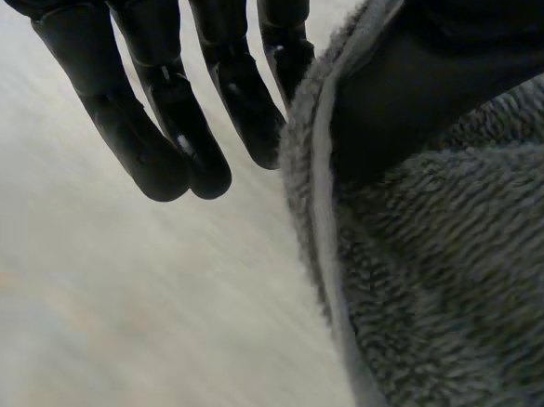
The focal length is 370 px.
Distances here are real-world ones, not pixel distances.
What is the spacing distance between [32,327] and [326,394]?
0.40m

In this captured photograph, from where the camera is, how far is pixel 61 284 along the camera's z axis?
499mm

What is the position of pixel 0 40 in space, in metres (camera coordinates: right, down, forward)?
(-0.462, -0.278, 0.608)

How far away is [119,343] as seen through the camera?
1.579 ft

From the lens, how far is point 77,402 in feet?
1.50

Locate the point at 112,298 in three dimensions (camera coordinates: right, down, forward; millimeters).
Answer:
(-219, 131, 497)

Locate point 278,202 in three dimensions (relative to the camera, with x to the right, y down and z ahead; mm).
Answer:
(10, -2, 555)

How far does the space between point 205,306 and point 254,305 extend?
0.07 m

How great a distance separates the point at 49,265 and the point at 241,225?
27.5 cm

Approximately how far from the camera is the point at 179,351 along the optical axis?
483 mm

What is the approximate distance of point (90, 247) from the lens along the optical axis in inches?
20.32

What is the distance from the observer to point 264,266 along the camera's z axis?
0.53 m

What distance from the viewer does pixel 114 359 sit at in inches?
18.71

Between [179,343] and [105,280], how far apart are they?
0.14 m

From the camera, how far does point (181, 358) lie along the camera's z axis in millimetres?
481

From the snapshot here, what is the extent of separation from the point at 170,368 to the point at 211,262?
0.15 metres

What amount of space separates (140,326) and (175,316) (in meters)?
0.05

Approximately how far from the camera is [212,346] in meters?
0.49
